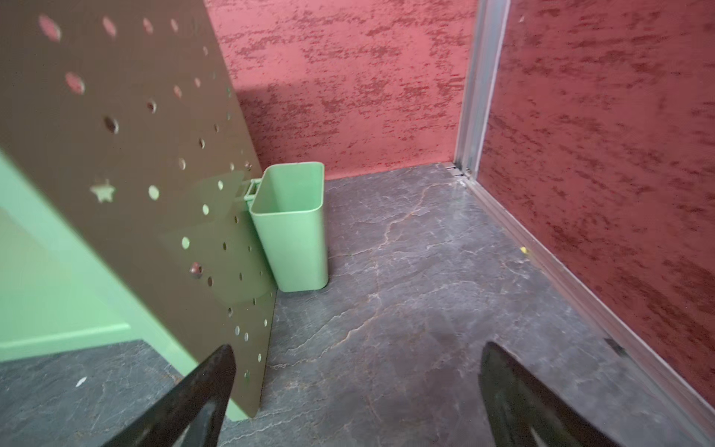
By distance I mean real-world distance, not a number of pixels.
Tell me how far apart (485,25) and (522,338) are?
15.96 inches

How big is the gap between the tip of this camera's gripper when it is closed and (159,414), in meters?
0.057

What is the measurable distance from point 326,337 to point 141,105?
20.7 centimetres

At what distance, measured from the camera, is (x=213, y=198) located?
17.5 cm

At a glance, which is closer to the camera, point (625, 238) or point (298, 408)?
point (298, 408)

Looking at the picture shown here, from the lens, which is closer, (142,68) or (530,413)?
(530,413)

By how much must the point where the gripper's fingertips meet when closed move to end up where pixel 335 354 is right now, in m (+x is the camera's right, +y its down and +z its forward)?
(-0.015, 0.063, 0.128)

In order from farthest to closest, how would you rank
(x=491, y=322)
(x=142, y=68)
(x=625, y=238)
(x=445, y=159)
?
(x=445, y=159)
(x=625, y=238)
(x=491, y=322)
(x=142, y=68)

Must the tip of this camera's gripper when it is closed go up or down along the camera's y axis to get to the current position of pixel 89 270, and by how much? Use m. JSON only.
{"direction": "up", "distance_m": 0.032}

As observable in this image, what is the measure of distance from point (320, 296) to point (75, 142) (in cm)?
22.0

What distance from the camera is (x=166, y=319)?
0.384 feet

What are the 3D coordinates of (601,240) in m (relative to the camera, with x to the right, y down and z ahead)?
(0.277, 0.024, 0.279)

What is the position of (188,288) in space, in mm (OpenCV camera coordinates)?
(-88, 36, 135)

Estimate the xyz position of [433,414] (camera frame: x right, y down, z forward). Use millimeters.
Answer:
(58, 134, 181)

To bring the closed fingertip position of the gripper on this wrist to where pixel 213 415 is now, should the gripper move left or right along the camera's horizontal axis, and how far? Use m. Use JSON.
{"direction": "left", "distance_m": 0.045}

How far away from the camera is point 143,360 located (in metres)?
0.237

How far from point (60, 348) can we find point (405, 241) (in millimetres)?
293

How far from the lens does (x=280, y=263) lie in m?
0.240

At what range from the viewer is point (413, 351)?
0.217 meters

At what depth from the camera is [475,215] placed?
0.348 metres

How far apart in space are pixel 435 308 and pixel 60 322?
0.851 feet

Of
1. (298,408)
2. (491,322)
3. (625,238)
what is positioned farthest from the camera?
(625,238)

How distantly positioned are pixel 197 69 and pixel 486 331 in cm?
30.5

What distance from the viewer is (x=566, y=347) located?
207 millimetres

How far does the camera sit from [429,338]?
0.738 ft

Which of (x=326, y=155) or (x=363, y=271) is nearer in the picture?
(x=363, y=271)

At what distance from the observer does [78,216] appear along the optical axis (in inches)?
3.36
